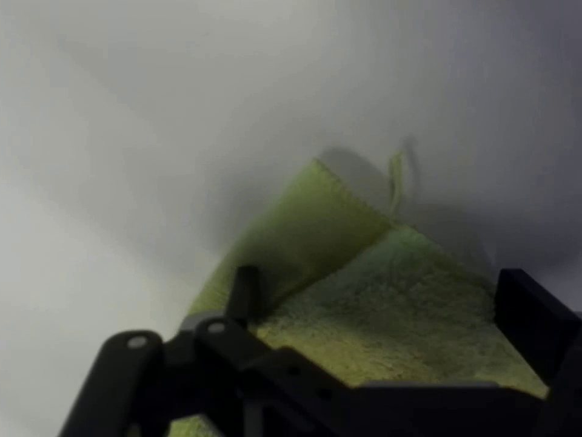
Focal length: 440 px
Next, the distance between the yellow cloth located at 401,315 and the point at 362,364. about 2.3cm
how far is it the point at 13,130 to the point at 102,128 about 3.1cm
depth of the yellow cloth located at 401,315 about 15.7cm
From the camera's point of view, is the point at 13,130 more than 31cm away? nope
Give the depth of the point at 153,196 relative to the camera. about 15.8cm
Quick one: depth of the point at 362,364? about 16.0cm
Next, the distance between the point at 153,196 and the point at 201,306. about 4.3cm
